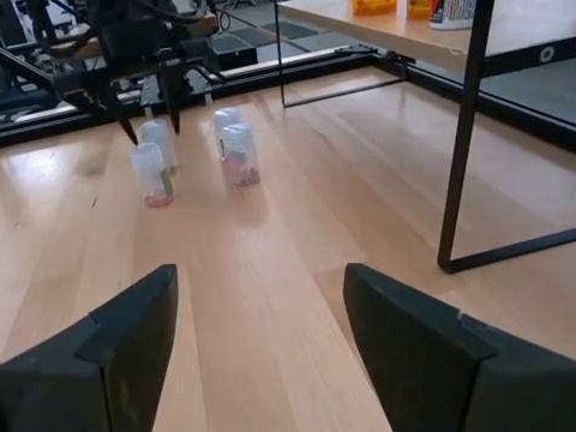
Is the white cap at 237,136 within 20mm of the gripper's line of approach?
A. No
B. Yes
B.
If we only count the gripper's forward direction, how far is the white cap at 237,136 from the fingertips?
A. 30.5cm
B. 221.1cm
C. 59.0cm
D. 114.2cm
A.
